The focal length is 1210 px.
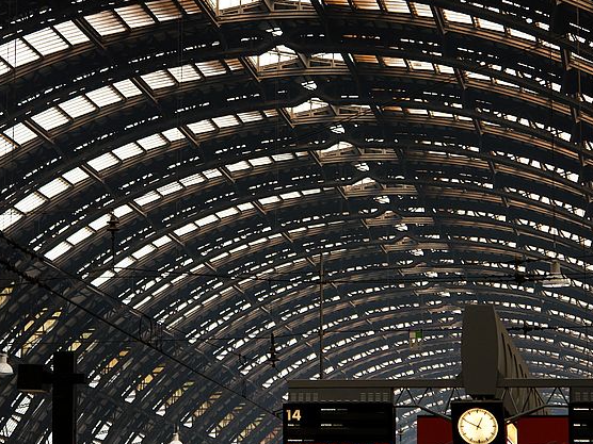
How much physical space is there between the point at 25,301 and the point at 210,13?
24153 mm

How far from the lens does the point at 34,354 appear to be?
61.3 meters

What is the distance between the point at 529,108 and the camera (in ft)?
135

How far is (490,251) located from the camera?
66.2m

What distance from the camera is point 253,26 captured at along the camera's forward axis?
38.7m

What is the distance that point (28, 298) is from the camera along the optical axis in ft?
189

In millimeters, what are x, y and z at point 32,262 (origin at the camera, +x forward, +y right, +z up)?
(54132, -11906, -1828)

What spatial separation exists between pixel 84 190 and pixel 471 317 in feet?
110

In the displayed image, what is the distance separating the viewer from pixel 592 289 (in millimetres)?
67567

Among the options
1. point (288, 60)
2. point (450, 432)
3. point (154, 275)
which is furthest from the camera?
point (154, 275)

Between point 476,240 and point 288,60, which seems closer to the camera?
point 288,60

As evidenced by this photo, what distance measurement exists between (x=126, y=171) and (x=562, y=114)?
18.5 meters

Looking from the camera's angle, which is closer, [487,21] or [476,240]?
[487,21]

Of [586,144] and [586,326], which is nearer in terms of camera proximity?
[586,144]

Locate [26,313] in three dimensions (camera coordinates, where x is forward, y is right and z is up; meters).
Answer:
(57.84, -13.03, -4.42)

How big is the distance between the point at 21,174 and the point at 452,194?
20.5m

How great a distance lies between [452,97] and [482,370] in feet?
77.8

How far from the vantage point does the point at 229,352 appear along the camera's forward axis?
78.8 m

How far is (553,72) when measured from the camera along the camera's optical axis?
36838 mm

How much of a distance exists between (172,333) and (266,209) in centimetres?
1440

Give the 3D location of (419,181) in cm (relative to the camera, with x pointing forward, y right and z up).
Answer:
(5433, 553, 182)

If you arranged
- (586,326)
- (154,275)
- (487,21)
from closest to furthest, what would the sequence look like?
(487,21)
(154,275)
(586,326)

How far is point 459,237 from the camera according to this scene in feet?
212
